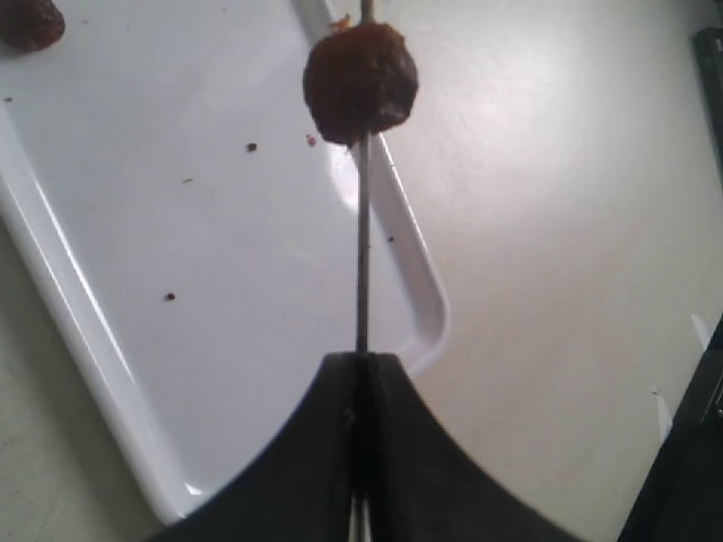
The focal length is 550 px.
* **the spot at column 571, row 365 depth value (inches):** 17.1
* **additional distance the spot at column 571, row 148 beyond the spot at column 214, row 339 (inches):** 8.8
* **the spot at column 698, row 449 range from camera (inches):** 19.5
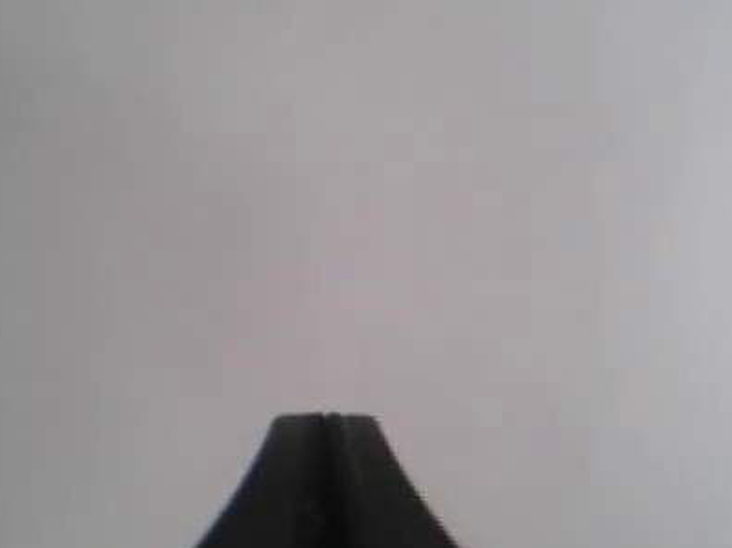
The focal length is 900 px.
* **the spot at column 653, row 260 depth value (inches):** 13.9
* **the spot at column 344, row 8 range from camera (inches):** 13.3
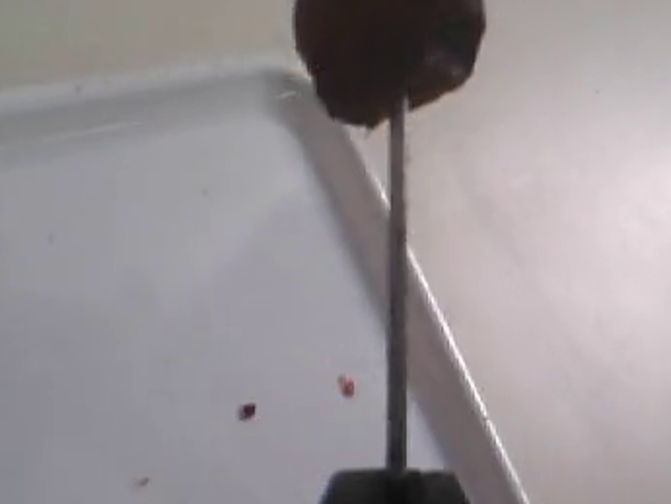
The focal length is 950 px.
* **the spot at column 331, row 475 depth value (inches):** 11.9
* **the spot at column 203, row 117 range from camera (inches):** 12.8
